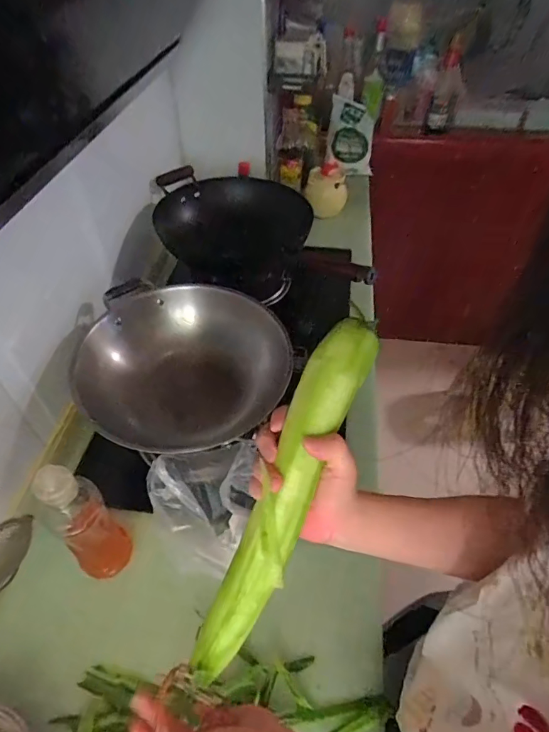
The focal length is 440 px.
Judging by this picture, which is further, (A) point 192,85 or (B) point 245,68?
(A) point 192,85

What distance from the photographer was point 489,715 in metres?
0.311

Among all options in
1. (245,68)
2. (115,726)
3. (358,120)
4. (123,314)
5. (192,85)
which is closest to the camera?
(115,726)

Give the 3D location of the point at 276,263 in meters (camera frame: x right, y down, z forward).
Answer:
(0.005, -0.258, 1.119)

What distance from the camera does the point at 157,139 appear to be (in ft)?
3.668

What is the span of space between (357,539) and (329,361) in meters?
0.157

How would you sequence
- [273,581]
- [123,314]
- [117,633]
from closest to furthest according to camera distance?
1. [273,581]
2. [117,633]
3. [123,314]

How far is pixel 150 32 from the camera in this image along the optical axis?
0.872 metres

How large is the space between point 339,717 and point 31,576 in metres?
0.428

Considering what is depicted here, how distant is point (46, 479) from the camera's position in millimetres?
472

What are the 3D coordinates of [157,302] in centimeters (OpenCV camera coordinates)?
(-21.2, -11.5, 80.1)

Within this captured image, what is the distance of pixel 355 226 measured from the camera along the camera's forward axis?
1.589 metres

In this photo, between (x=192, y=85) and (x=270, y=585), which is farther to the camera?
(x=192, y=85)

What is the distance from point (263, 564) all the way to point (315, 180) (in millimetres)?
1199

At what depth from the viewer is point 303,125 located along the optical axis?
4.741 feet

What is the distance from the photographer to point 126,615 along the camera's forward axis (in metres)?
0.619

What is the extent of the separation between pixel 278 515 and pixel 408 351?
0.602 metres

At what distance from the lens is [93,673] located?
54.2cm

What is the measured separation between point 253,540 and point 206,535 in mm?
211

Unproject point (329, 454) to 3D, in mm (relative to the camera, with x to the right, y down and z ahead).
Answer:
(43, 69, 346)

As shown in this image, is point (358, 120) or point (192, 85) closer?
point (192, 85)

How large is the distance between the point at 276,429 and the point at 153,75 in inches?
39.22

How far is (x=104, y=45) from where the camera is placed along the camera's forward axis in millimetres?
901
